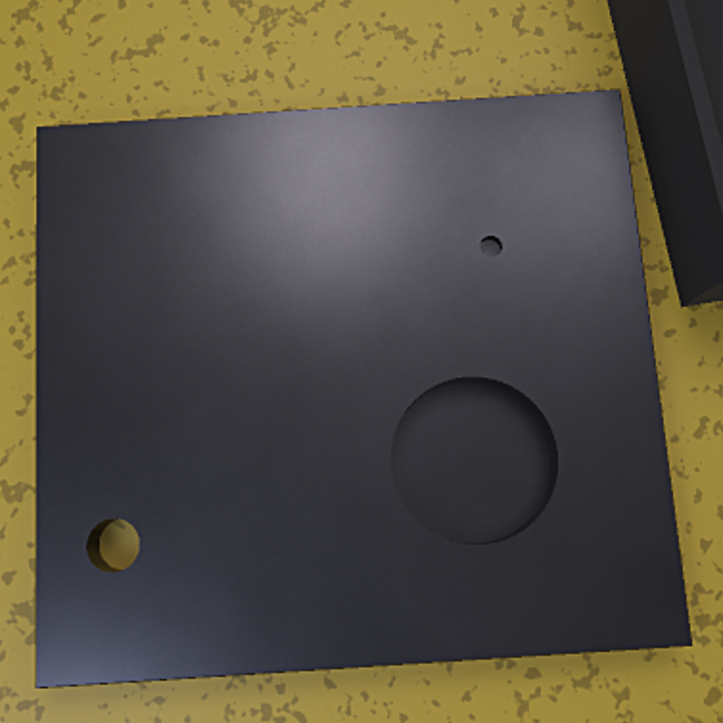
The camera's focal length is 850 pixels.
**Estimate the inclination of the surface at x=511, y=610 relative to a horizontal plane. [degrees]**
0°

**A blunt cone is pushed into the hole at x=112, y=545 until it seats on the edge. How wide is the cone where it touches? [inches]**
0.6 in

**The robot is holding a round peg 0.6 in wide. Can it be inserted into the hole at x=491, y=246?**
no

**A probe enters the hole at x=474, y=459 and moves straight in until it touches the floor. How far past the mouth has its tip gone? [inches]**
0.4 in

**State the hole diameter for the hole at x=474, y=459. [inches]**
2.1 in

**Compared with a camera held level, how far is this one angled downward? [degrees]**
80°

